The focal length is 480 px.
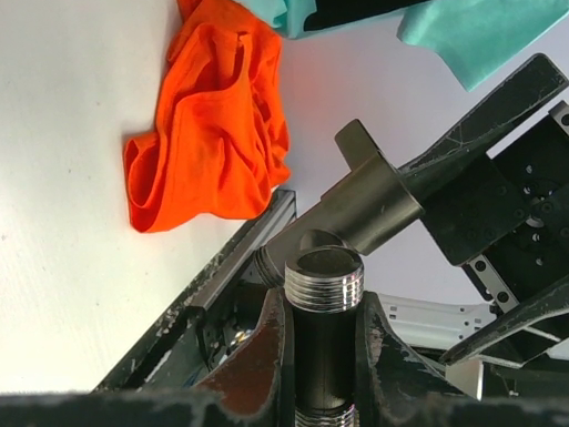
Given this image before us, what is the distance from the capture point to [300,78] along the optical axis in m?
0.806

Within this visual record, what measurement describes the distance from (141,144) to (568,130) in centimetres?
32.9

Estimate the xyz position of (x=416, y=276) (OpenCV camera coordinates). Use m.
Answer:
(0.256, 0.122, 0.900)

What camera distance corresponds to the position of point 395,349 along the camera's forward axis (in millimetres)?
89

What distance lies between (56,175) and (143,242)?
0.390 feet

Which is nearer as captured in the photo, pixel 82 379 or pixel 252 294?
pixel 82 379

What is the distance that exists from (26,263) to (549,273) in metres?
0.319

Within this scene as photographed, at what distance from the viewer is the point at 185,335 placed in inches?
20.81

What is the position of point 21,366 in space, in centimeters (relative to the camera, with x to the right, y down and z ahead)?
(-17.1, 10.1, 32.8)

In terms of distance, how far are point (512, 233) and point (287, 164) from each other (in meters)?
0.653

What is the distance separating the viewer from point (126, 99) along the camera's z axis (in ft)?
1.379

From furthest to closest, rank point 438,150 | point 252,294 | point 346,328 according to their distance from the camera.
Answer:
point 252,294
point 438,150
point 346,328

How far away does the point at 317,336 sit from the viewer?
0.100 meters

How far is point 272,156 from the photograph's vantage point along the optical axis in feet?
2.103

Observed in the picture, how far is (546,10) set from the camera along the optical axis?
49.2 centimetres

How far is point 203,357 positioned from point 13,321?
0.277m

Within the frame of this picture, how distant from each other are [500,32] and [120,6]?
0.389m

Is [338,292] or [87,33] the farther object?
[87,33]

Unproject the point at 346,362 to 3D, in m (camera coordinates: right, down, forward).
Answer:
(0.011, 0.027, 0.086)

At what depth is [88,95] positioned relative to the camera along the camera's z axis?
1.233ft

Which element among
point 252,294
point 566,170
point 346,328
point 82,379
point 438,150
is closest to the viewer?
point 346,328

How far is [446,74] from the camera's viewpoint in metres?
0.733
